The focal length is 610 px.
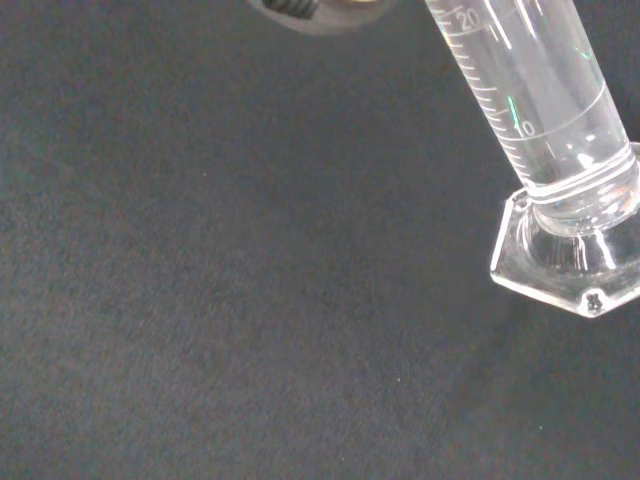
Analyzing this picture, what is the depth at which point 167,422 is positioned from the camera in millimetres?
263

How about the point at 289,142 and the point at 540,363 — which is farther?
the point at 540,363

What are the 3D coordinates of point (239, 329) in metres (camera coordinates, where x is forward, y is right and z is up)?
(0.263, -0.036, -0.038)

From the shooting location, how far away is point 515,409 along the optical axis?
0.283m

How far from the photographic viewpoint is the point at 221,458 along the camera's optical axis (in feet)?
0.879

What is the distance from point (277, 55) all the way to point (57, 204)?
0.355 ft

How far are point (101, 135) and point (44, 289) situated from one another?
2.64 inches

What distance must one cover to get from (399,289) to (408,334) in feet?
0.069

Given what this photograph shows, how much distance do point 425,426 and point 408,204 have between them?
0.332 feet

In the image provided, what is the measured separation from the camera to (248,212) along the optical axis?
10.18 inches

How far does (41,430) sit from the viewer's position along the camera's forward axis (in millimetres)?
257

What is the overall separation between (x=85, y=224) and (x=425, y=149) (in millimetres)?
146

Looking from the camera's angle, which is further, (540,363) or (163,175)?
(540,363)

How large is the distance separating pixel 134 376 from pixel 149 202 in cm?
7.4

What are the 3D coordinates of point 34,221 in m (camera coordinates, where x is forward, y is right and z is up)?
(0.248, -0.116, 0.008)

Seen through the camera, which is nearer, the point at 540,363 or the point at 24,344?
the point at 24,344

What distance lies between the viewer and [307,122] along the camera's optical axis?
0.846ft

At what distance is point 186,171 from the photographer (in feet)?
0.833

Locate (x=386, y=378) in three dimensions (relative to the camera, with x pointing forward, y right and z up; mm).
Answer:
(274, 28, -62)

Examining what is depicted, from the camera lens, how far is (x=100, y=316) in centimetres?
25.5

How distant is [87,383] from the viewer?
0.258 metres
